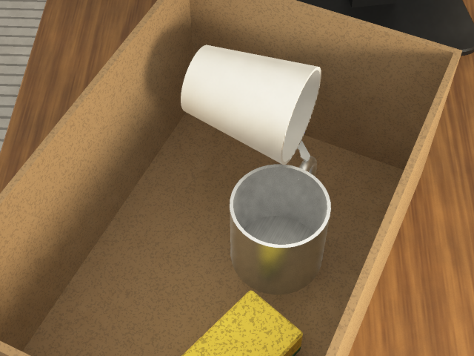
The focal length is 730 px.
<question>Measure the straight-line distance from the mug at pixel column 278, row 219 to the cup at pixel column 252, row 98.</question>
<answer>~150 mm</answer>
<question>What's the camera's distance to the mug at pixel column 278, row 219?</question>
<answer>~702 mm</answer>
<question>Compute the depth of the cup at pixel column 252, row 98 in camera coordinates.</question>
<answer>~598 mm</answer>
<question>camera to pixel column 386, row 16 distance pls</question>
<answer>~868 mm</answer>
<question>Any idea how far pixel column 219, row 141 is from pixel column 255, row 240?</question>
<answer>~193 mm</answer>
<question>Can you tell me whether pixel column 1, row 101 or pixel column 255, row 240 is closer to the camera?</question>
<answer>Pixel column 255, row 240</answer>
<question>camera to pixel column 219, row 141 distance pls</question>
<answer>~765 mm</answer>
